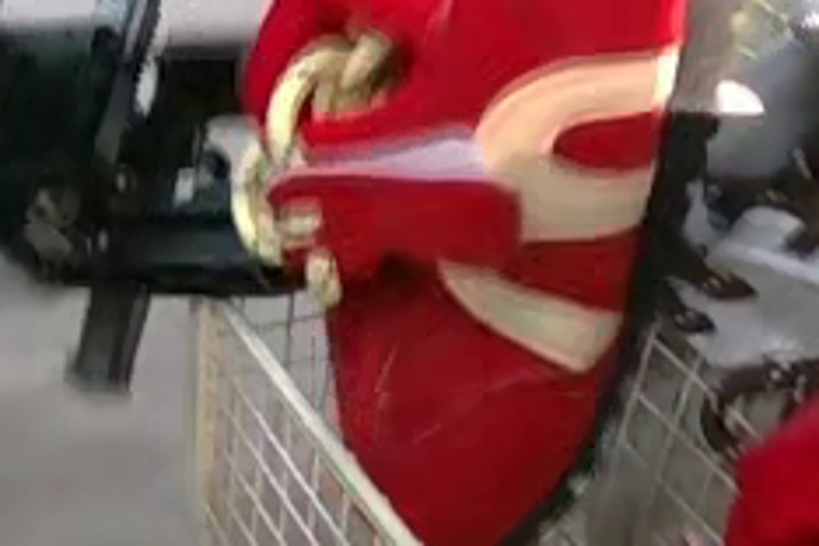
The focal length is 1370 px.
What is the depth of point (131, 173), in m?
0.289
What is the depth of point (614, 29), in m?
0.214
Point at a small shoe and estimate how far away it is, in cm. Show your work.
Pixel: (460, 71)
Edge pixels: (269, 156), (661, 169)
Apparent size = √((661 − 269)² + (169 − 156)²) = 392 px
True size ≈ 6.7 cm
Depth = focal length × true size / apparent size = 1370 × 6.7 / 392 = 23.4 cm
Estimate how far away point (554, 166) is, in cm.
22.7
